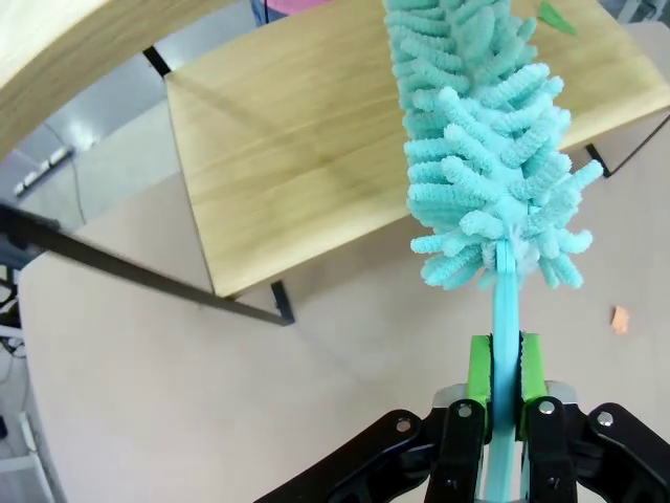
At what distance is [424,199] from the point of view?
147mm

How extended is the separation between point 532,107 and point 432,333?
260 millimetres

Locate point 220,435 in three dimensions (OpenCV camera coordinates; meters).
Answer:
(-0.111, 0.148, 0.308)

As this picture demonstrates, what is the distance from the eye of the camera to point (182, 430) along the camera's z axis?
0.304 m

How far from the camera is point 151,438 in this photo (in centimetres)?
29.7

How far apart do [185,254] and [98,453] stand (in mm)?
219

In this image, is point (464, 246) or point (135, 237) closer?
point (464, 246)

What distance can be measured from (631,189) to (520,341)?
0.531 m

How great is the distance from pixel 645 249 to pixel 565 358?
0.800 feet

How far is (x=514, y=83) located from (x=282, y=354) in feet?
0.932

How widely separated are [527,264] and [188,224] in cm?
31.5

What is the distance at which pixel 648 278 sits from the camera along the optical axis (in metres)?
0.425

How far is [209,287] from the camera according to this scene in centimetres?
34.2

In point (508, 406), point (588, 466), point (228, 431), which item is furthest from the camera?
point (228, 431)

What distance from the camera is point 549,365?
370mm

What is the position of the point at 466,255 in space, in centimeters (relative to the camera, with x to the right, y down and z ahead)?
(5.1, -0.7, 15.2)

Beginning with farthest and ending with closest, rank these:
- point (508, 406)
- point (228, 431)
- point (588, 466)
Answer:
point (228, 431), point (508, 406), point (588, 466)

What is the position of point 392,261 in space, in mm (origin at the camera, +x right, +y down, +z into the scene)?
(49, -10, 374)

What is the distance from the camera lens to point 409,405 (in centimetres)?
34.0

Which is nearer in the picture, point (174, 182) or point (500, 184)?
point (500, 184)

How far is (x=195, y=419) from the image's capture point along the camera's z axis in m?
0.309

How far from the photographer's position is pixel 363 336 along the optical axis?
35.1 cm

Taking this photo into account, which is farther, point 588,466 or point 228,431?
point 228,431
